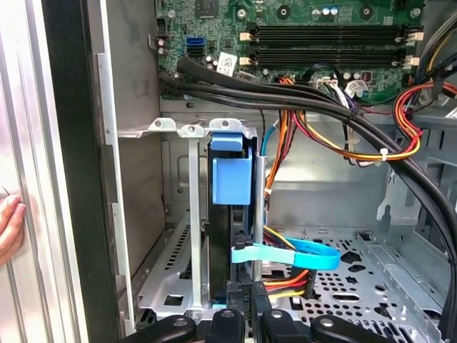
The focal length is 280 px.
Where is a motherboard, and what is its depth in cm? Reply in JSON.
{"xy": [262, 41], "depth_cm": 26.1}
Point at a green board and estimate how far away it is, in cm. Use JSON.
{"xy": [221, 30], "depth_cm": 26.6}
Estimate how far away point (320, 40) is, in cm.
25.8
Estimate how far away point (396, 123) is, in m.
0.24
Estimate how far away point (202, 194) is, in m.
0.17
